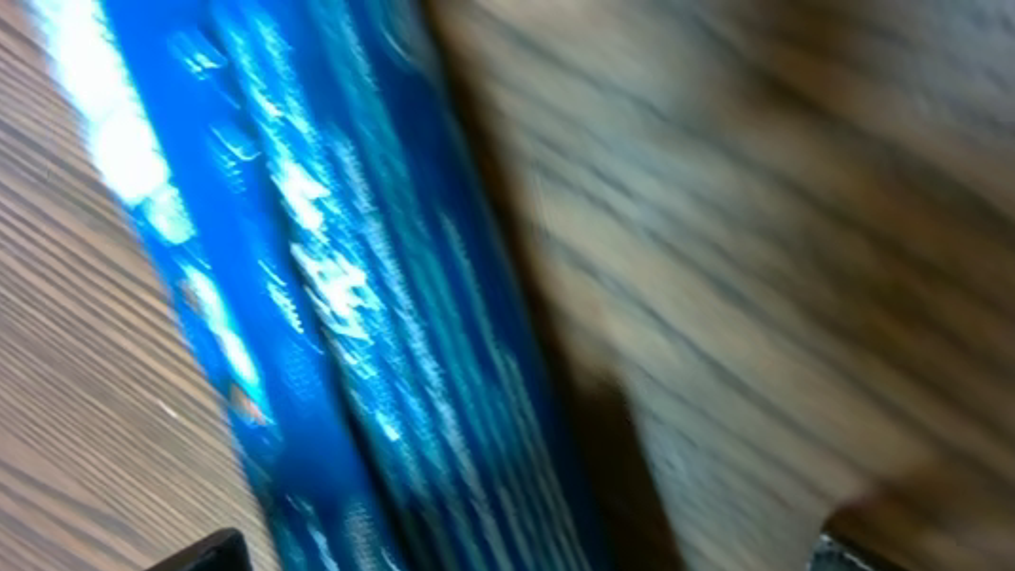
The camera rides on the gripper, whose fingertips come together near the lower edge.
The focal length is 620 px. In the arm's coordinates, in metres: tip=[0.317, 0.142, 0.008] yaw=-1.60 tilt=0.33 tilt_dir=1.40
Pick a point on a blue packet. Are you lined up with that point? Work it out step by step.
Blue packet: pixel (393, 238)
Where the gripper would land: (524, 564)
Gap right in the picture ≈ -0.019 m
Gap up in the picture ≈ 0.049 m
Picture right, in the arm's axes = (cos(yaw), sin(yaw)) = (cos(-1.60), sin(-1.60)) = (-0.029, -1.000)
Picture up, in the arm's axes = (-sin(yaw), cos(yaw)) = (1.000, -0.029)
Move = gap right × picture right + gap up × picture up = -0.019 × (-0.029, -1.000) + 0.049 × (1.000, -0.029) = (0.050, 0.018) m
New position = tip + move = (0.317, 0.142) + (0.050, 0.018) = (0.367, 0.160) m
Distance to move = √(0.050² + 0.018²) = 0.053 m
Lined up (within 0.02 m)? 0.053 ≥ 0.02, so no
